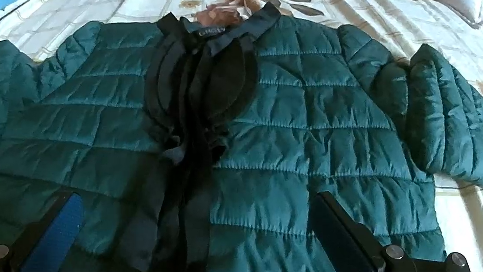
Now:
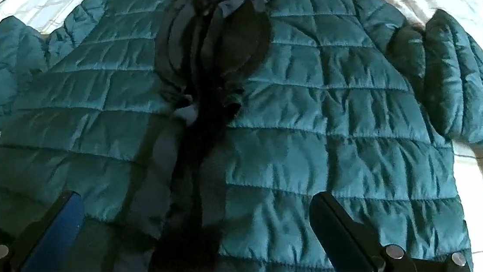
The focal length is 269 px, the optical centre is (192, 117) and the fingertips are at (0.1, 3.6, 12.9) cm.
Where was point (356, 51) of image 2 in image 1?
[340, 91]
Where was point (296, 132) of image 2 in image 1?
[278, 173]
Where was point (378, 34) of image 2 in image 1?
[362, 73]
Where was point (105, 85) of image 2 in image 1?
[96, 121]
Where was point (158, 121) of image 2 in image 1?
[146, 160]
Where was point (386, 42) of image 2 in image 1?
[370, 80]
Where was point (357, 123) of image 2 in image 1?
[339, 163]
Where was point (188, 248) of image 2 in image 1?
out of view
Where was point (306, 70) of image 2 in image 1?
[290, 111]
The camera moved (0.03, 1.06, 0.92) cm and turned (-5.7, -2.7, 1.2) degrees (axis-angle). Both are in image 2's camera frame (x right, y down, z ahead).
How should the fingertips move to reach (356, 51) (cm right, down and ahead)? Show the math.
In image 1: (340, 91)
Lens distortion: too large to triangulate
Depth by eye ~ 21.8 cm
Right of the camera ~ 15.8 cm
Down from the camera ~ -6.4 cm
From the fingertips = (right, down, depth) - fingertips = (15.8, -6.4, 21.8) - (0.1, 3.6, 12.9) = (15.7, -10.0, 8.9) cm
Between the fingers? no
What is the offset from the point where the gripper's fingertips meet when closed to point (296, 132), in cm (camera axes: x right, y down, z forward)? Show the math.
In image 1: (278, 173)
Lens distortion: too large to triangulate
Depth by eye ~ 18.6 cm
Right of the camera ~ 7.6 cm
Down from the camera ~ 1.1 cm
From the fingertips = (right, down, depth) - fingertips = (7.6, 1.1, 18.6) - (0.1, 3.6, 12.9) = (7.5, -2.5, 5.7) cm
Between the fingers? no
